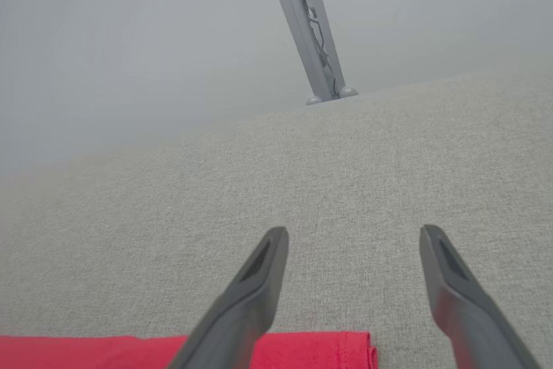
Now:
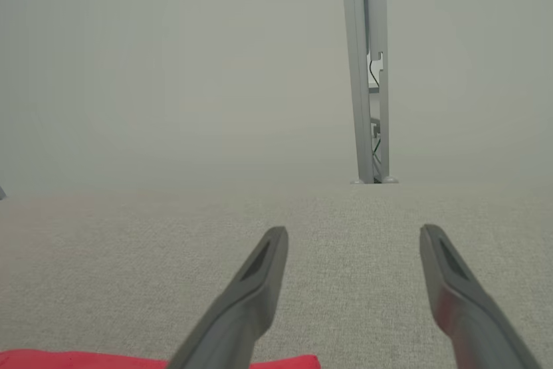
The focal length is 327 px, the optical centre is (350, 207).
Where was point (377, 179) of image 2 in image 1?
[335, 90]
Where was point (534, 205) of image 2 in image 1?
[451, 103]
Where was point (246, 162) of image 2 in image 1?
[195, 99]
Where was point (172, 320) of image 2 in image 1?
[85, 284]
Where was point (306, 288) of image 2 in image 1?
[198, 236]
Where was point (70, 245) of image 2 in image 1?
[15, 225]
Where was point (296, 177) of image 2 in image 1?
[251, 105]
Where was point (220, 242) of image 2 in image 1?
[134, 200]
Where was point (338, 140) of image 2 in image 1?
[281, 56]
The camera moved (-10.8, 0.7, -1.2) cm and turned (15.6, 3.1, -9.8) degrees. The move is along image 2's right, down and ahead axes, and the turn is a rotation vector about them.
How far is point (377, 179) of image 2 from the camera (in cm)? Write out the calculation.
In image 1: (335, 90)
Lens distortion: small
With the camera's turn undone = (335, 90) rotated by (-15.6, -3.1, 9.8) degrees = (330, 181)
Parallax in x = 330 - 377 = -47 px
Pixels from centre = 330 - 350 = -20 px
Depth = (focal length * move right - pixels from centre * move ahead) / parallax = (327 * (-10.8) - (-20) * (-1.2)) / (-47) = (-3531.6 - 24) / (-47) = -3555.6 / (-47) = 75.7 cm
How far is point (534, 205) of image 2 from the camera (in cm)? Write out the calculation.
In image 1: (451, 103)
Lens distortion: small
With the camera's turn undone = (451, 103) rotated by (-15.6, -3.1, 9.8) degrees = (436, 212)
Parallax in x = 436 - 534 = -98 px
Pixels from centre = 436 - 350 = 86 px
Depth = (focal length * move right - pixels from centre * move ahead) / parallax = (327 * (-10.8) - 86 * (-1.2)) / (-98) = (-3531.6 - (-103.2)) / (-98) = -3428.4 / (-98) = 35.0 cm
